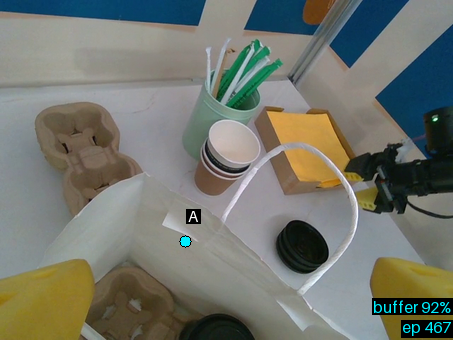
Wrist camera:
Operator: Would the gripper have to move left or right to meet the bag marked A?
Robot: Left.
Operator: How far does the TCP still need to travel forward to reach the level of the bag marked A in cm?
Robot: 13.6 centimeters.
